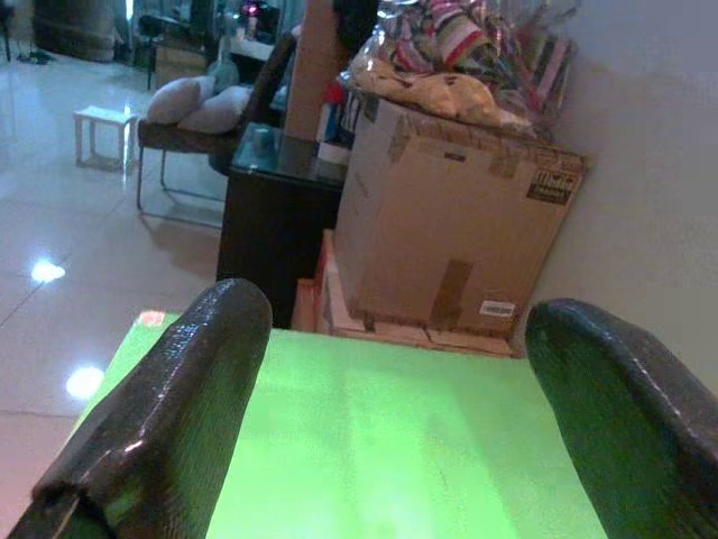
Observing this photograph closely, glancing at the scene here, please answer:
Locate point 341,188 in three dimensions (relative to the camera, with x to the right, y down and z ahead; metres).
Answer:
(-0.048, -0.188, 1.009)

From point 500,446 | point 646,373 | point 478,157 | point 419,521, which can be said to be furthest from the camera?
point 478,157

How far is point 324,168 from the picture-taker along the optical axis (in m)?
1.097

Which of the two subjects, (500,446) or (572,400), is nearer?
(572,400)

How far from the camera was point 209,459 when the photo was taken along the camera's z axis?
0.070 meters

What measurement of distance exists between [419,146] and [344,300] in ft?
0.984

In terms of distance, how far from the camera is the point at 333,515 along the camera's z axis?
1.086 ft

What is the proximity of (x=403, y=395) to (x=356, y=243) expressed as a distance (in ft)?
1.189

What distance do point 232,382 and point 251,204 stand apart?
3.114 ft

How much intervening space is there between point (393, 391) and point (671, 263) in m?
0.390

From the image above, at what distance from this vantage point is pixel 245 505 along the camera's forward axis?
1.042 feet

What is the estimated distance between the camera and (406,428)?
43.4cm

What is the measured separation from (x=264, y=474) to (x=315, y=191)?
28.55 inches

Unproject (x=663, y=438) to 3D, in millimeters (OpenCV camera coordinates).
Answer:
(42, 23, 63)

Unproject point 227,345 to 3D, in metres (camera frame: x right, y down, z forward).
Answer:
(-0.023, 0.012, 0.076)

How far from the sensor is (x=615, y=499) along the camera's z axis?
7.2 centimetres

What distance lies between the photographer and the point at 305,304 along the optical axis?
100.4 cm

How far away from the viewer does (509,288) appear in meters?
0.779

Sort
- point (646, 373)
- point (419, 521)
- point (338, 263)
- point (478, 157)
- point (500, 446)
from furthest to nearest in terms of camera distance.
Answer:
point (338, 263)
point (478, 157)
point (500, 446)
point (419, 521)
point (646, 373)

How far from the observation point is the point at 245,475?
0.339 m

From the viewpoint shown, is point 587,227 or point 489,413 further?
point 587,227

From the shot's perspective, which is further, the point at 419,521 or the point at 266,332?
the point at 419,521

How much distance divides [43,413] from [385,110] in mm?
886
